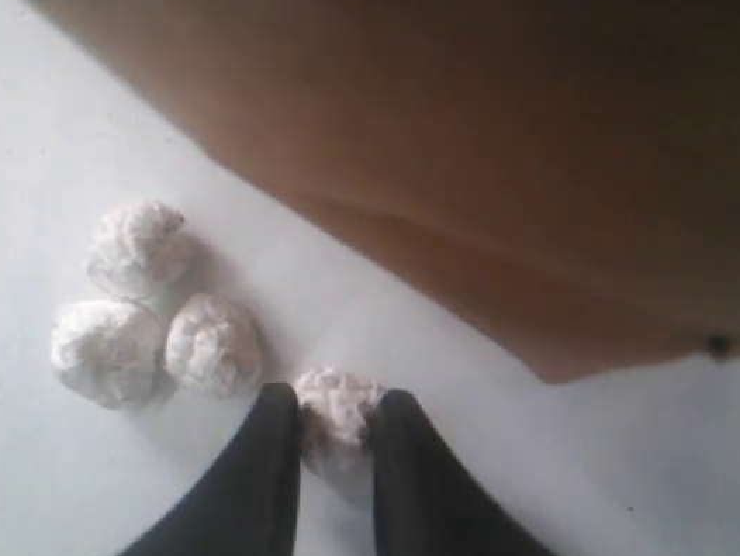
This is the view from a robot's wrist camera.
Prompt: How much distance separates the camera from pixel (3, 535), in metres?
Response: Estimated at 0.129 m.

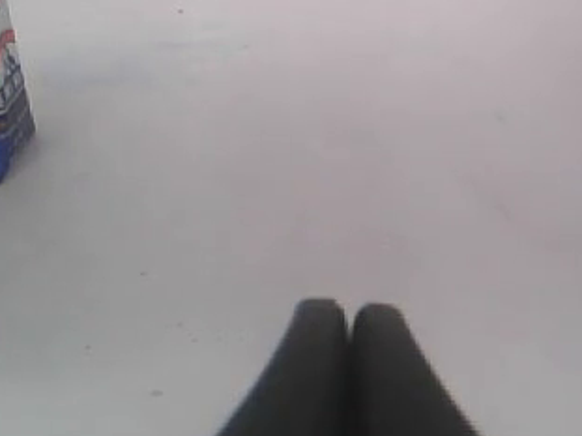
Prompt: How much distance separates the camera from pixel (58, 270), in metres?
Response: Estimated at 0.367 m.

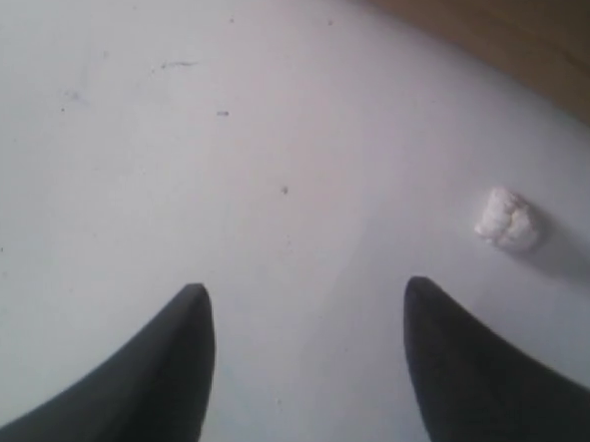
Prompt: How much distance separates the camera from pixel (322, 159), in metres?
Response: Estimated at 0.169 m.

